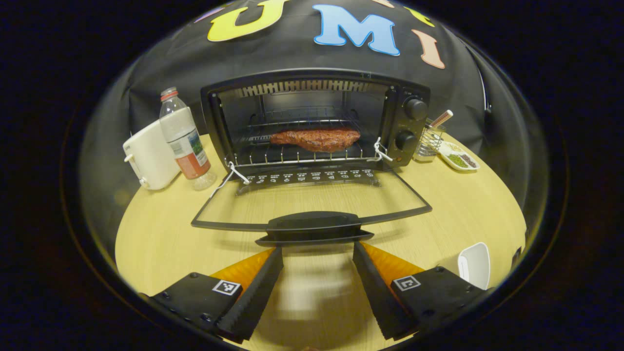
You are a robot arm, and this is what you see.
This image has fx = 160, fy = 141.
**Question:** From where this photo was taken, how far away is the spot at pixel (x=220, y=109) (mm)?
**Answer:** It's 187 mm away.

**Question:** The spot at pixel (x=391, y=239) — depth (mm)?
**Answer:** Roughly 174 mm.

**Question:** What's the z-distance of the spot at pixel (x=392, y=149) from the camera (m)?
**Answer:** Depth: 0.237 m.

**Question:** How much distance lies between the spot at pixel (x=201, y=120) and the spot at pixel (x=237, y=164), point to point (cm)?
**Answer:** Around 45.5 cm.

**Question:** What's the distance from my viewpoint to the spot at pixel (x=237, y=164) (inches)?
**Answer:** Maybe 10.1 in.

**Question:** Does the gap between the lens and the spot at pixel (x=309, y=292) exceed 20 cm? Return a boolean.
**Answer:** False

